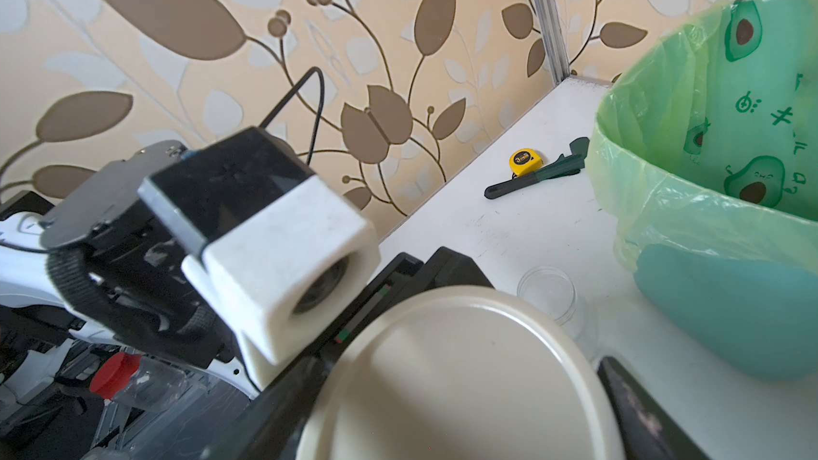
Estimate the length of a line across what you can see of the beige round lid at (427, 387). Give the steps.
True size ~ 7.2 cm
Endpoints: (323, 387), (601, 387)
Size in pixels = 601 - 323 = 278 px
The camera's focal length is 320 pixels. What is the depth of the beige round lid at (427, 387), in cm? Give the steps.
Depth = focal length * true size / size in pixels = 320 * 7.2 / 278 = 8.3 cm
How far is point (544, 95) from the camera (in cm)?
88.2
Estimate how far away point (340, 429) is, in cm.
8.1
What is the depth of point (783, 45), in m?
0.289
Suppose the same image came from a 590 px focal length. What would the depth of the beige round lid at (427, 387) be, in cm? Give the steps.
Depth = focal length * true size / size in pixels = 590 * 7.2 / 278 = 15.3 cm
